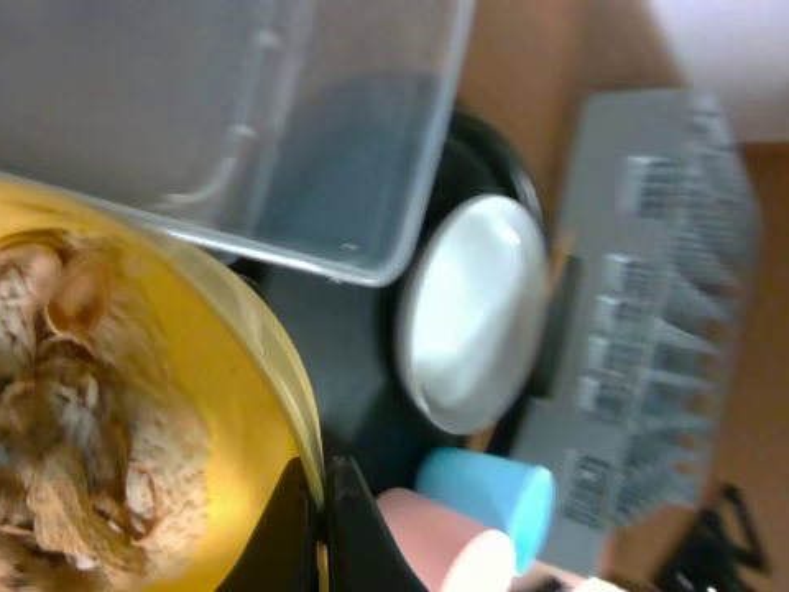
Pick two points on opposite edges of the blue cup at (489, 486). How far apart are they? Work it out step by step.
True size ≈ 9.8 cm
Opposite edges: (442, 448), (546, 532)
Apparent size = √((546 - 442)² + (532 - 448)²) = 134 px
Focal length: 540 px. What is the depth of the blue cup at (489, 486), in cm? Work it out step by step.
Distance from the camera = focal length · true size / apparent size = 540 · 9.8 / 134 = 39.5 cm
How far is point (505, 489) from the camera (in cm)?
37.0
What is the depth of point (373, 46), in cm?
23.0
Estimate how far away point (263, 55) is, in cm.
26.2
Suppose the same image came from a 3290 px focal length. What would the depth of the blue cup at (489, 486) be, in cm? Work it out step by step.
Distance from the camera = focal length · true size / apparent size = 3290 · 9.8 / 134 = 240.6 cm
